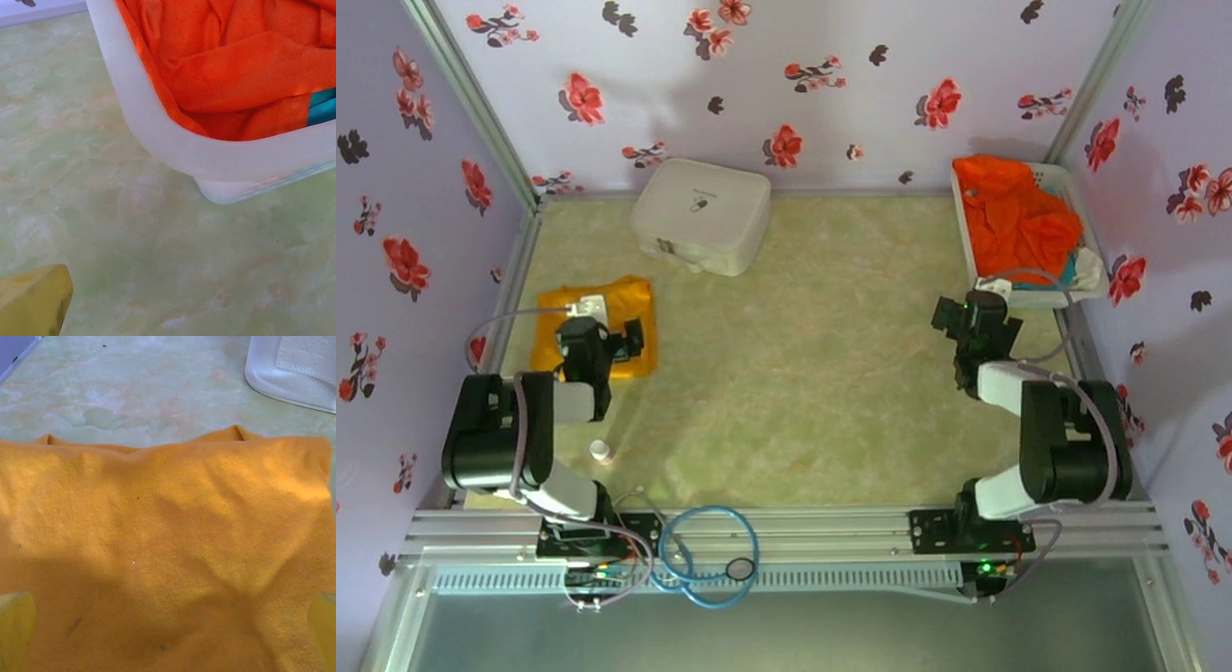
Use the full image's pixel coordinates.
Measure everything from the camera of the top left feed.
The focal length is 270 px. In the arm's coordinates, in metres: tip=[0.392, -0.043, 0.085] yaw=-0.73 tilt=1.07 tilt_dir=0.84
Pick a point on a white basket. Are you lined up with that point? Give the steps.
White basket: pixel (206, 157)
Going straight down, the gripper lands at: (207, 310)
Offset right in the picture ≈ 0.001 m
Offset up in the picture ≈ 0.025 m
Picture right, in the arm's axes = (cos(yaw), sin(yaw)) = (cos(-0.73), sin(-0.73)) = (0.745, -0.667)
Picture up, in the arm's axes = (-sin(yaw), cos(yaw)) = (0.667, 0.745)
Move = offset right × picture right + offset up × picture up = 0.001 × (0.745, -0.667) + 0.025 × (0.667, 0.745) = (0.017, 0.018) m
Goal = tip + move = (0.392, -0.043) + (0.017, 0.018) = (0.409, -0.025) m
Distance to move = √(0.017² + 0.018²) = 0.025 m
Lined up (within 0.02 m)? 0.025 ≥ 0.02, so no
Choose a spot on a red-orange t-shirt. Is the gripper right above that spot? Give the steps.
Red-orange t-shirt: pixel (255, 63)
Going straight down, the gripper lands at: (207, 310)
Offset right in the picture ≈ 0.033 m
Offset up in the picture ≈ 0.125 m
Picture right, in the arm's axes = (cos(yaw), sin(yaw)) = (cos(-0.73), sin(-0.73)) = (0.745, -0.667)
Picture up, in the arm's axes = (-sin(yaw), cos(yaw)) = (0.667, 0.745)
Move = offset right × picture right + offset up × picture up = 0.033 × (0.745, -0.667) + 0.125 × (0.667, 0.745) = (0.108, 0.071) m
Goal = tip + move = (0.392, -0.043) + (0.108, 0.071) = (0.500, 0.028) m
Distance to move = √(0.108² + 0.071²) = 0.129 m
Lined up (within 0.02 m)? 0.129 ≥ 0.02, so no
